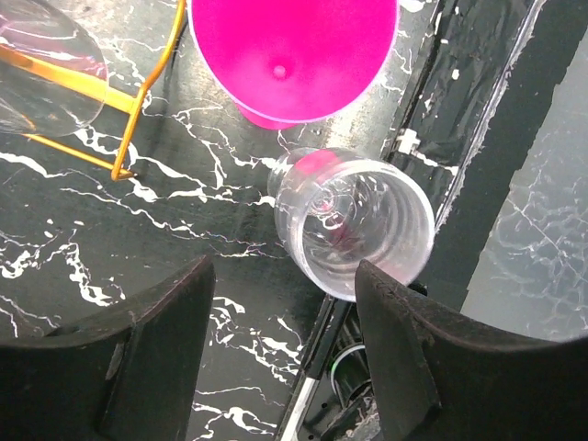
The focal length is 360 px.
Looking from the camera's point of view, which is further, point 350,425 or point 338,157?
point 350,425

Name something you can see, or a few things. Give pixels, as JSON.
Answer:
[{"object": "clear wine glass", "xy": [354, 224]}, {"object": "magenta glass", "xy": [294, 50]}]

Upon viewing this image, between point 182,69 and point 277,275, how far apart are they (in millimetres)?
194

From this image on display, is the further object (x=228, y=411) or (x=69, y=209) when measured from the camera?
(x=228, y=411)

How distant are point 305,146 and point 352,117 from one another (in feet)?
0.156

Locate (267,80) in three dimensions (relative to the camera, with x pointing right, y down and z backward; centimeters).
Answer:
(-1.3, -9.2, -23.3)

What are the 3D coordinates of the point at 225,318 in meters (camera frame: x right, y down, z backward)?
(-0.058, 0.090, -0.339)

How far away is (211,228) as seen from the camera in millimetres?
320

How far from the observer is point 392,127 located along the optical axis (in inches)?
12.43

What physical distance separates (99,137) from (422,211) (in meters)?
0.266

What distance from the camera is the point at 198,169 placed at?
1.011 feet

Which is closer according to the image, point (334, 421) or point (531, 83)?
point (334, 421)

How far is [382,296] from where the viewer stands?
110 mm

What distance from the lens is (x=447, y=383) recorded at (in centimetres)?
6.5

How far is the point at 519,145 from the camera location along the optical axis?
0.328m

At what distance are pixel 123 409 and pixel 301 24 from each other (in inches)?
8.14

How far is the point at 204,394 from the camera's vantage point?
0.355m

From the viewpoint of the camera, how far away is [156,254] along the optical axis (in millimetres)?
321
